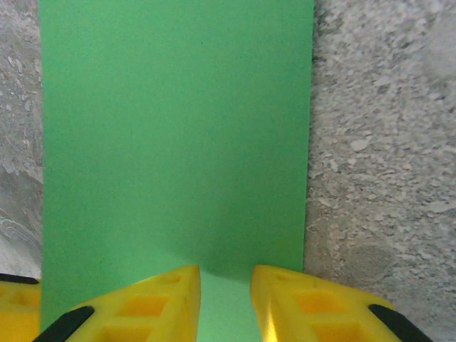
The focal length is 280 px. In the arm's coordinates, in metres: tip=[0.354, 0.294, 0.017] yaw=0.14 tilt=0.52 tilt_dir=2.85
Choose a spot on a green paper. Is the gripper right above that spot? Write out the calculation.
Green paper: at (176, 99)
Where the gripper would land: (233, 274)
Gap right in the image ≈ -0.018 m
Gap up in the image ≈ 0.058 m
Image right, in the arm's axes = (cos(yaw), sin(yaw)) = (cos(0.14), sin(0.14)) = (0.990, 0.140)
Image up, in the arm's axes = (-sin(yaw), cos(yaw)) = (-0.140, 0.990)
Move = gap right × image right + gap up × image up = -0.018 × (0.990, 0.140) + 0.058 × (-0.140, 0.990) = (-0.026, 0.055) m
Goal = tip + move = (0.354, 0.294) + (-0.026, 0.055) = (0.328, 0.349) m
Distance to move = √((-0.026)² + 0.055²) = 0.061 m
Lined up (within 0.02 m)? 0.061 ≥ 0.02, so no
